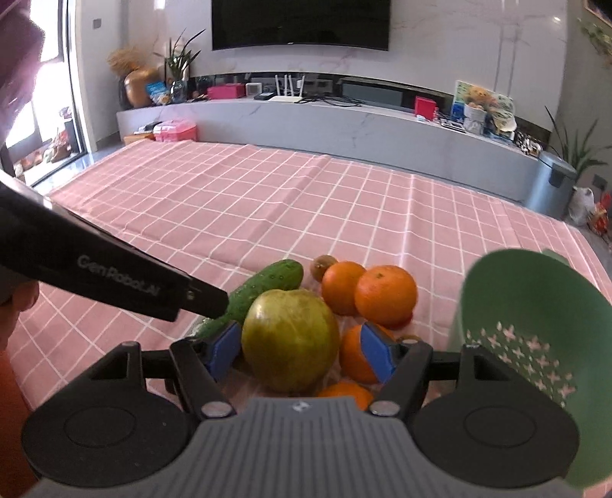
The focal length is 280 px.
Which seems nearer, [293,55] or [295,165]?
[295,165]

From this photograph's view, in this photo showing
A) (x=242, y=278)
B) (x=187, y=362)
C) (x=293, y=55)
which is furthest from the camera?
(x=293, y=55)

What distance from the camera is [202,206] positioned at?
39.2 cm

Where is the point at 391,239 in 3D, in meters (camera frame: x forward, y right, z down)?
(0.340, 0.108, -0.023)

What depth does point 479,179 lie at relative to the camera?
1.38 metres

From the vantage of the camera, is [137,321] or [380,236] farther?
[380,236]

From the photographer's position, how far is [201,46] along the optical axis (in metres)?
1.62

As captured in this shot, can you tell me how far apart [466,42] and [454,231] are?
160.3 centimetres

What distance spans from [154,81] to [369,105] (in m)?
1.72

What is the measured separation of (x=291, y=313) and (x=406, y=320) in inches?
3.70

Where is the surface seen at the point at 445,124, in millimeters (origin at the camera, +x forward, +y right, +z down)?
(1349, 806, -751)

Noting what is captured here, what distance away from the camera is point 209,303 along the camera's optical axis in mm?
140

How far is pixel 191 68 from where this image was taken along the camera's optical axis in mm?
1772

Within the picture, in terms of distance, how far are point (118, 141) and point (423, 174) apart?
8.692 ft

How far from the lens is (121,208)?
1.292 feet

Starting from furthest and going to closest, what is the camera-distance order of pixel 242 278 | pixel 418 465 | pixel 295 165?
pixel 295 165 → pixel 242 278 → pixel 418 465

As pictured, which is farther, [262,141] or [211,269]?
[262,141]

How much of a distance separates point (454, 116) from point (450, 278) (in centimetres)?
161.0

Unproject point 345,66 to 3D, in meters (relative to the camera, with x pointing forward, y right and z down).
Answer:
(1.485, 0.263, -1.192)

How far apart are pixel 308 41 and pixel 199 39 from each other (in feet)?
2.96

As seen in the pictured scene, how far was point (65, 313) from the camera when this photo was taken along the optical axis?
22.9 centimetres

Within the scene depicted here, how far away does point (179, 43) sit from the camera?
5.265 feet

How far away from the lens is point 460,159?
136.7cm
